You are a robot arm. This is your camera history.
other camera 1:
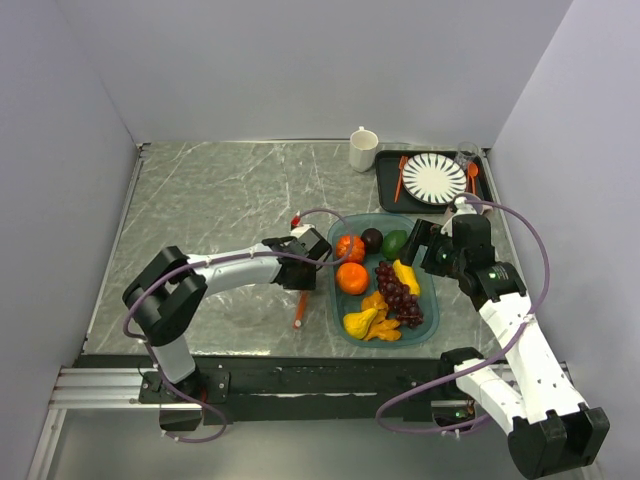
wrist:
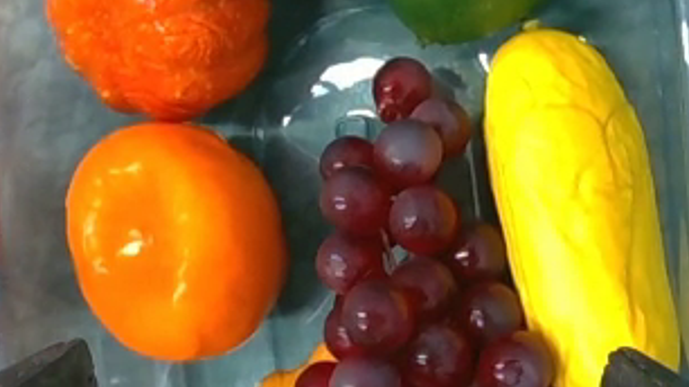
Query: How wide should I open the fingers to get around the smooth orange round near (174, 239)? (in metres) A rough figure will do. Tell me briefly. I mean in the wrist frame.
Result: The smooth orange round near (174, 239): about 0.08 m.
